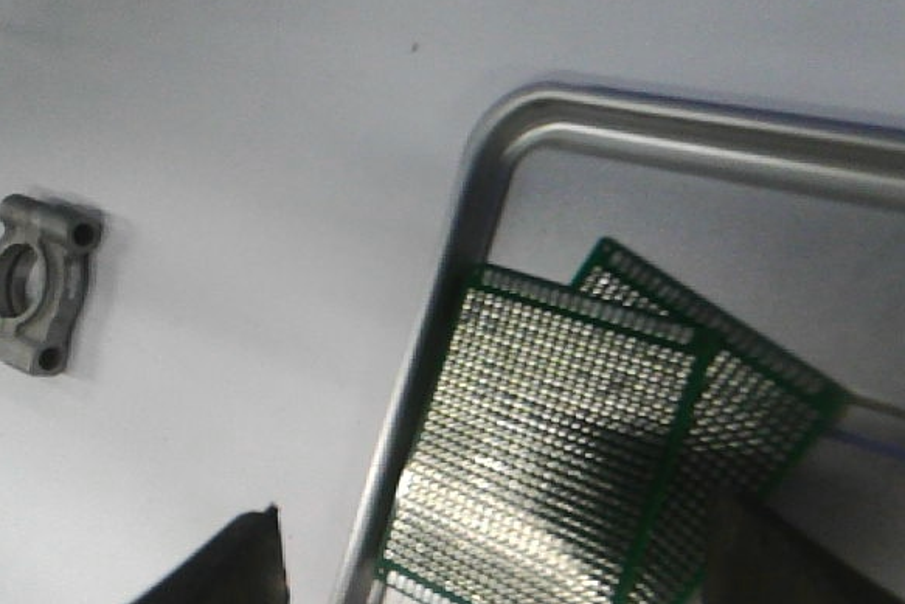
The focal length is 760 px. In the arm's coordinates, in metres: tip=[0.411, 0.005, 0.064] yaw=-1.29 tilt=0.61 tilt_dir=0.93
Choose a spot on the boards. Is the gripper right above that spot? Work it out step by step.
Boards: at (500, 530)
Spot straight below the gripper: (595, 521)
Error right in the picture ≈ -0.024 m
Error up in the picture ≈ -0.004 m
Picture right, in the arm's axes = (cos(yaw), sin(yaw)) = (cos(-1.29), sin(-1.29)) = (0.277, -0.961)
Picture up, in the arm's axes = (-sin(yaw), cos(yaw)) = (0.961, 0.277)
Move = error right × picture right + error up × picture up = -0.024 × (0.277, -0.961) + (-0.004) × (0.961, 0.277) = (-0.010, 0.022) m
Target = tip + move = (0.411, 0.005) + (-0.010, 0.022) = (0.401, 0.027) m
Distance to move = √((-0.010)² + 0.022²) = 0.024 m
Lined up (within 0.02 m)? 0.024 ≥ 0.02, so no
